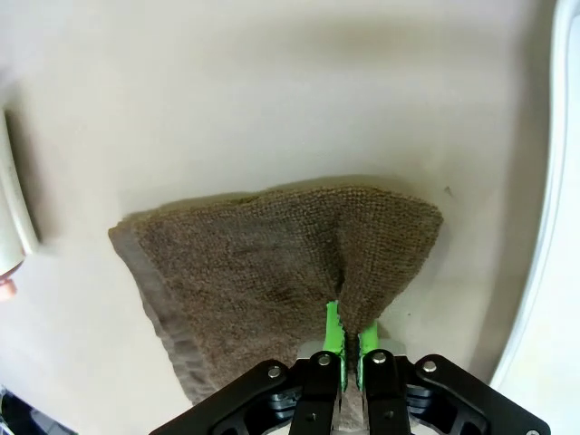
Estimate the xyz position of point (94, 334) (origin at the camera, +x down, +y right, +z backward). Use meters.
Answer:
(0.084, -0.149, -0.219)

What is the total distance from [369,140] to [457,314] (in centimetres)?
9.5

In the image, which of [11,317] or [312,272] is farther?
[11,317]

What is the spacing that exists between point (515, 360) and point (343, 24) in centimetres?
19.3

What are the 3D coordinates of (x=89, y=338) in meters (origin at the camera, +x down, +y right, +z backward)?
(0.089, -0.158, -0.224)

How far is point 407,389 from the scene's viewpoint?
0.09 metres

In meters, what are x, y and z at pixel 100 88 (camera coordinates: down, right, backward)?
(-0.070, -0.093, -0.138)

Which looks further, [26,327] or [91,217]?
[26,327]

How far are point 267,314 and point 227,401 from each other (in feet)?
0.23

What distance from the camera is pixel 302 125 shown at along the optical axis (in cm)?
12.7

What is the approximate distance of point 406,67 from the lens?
0.356 ft

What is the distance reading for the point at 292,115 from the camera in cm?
12.6

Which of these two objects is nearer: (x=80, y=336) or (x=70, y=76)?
(x=70, y=76)

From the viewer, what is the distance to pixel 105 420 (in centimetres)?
29.6

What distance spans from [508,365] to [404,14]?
0.613ft

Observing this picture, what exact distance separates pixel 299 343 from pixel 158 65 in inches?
5.88

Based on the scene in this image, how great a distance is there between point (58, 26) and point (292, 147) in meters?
0.15

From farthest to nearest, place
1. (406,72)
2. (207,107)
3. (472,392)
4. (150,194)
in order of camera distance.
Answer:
(150,194) → (207,107) → (406,72) → (472,392)

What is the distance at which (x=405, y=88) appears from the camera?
4.40 inches

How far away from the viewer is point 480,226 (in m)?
0.12

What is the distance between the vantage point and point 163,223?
151mm

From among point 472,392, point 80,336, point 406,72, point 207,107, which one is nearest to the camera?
point 472,392

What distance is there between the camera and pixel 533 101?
0.326 ft
